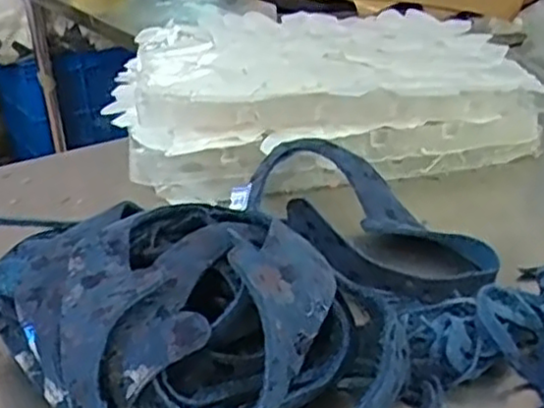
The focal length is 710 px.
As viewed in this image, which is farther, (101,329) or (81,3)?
(81,3)

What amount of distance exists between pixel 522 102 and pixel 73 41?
2.07 metres

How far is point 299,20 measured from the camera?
1056 mm

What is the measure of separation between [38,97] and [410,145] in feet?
7.01

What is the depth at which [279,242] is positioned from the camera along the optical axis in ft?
1.57

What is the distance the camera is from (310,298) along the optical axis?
447 millimetres

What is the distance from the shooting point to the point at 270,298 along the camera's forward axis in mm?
426

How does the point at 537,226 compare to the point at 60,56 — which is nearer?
the point at 537,226

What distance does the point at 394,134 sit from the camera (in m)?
0.77

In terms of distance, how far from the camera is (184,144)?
73.5 cm

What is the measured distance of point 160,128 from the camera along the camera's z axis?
76.0 centimetres

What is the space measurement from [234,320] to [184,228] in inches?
5.18

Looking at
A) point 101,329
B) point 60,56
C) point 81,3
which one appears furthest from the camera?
point 60,56

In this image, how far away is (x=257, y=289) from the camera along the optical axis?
0.42 meters

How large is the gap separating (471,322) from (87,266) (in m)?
0.26

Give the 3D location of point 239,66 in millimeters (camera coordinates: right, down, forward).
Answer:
(-39, -162, 834)

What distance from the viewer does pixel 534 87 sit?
785 mm

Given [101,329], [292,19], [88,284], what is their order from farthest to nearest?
1. [292,19]
2. [88,284]
3. [101,329]

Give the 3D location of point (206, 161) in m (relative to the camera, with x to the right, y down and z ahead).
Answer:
(-0.070, -0.045, 0.755)

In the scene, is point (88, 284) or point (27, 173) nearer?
point (88, 284)

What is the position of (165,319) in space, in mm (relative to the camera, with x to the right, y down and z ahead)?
(-62, 67, 412)

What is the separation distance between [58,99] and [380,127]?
2095 millimetres

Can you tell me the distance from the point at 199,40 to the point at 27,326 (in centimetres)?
59.2
